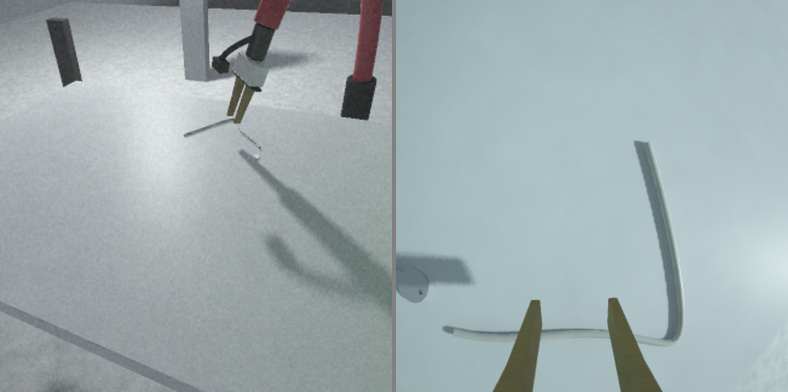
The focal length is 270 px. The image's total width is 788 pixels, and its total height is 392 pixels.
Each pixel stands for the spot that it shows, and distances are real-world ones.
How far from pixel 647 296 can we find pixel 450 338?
6.03 inches

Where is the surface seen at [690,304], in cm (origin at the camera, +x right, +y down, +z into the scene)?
(8.2, 8.9, 19.7)

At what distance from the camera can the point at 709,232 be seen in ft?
0.686

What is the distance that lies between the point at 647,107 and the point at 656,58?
0.057 meters

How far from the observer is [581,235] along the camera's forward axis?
0.187 meters

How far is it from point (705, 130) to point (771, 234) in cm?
12.6

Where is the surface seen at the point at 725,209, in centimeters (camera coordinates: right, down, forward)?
(11.8, 1.2, 21.5)

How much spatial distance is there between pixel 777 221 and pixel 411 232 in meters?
0.332

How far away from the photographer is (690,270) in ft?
0.659

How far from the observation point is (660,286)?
0.194 metres

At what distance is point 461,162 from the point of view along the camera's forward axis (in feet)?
0.579

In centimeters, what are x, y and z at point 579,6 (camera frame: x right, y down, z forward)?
(-0.9, -18.8, 21.7)

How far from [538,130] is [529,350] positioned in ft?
0.495

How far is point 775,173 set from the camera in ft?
0.776

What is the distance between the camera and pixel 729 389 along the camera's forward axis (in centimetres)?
19.5

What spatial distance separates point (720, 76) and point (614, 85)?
125 millimetres

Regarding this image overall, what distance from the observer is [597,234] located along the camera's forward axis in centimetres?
18.9

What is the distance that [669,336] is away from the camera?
7.48 inches
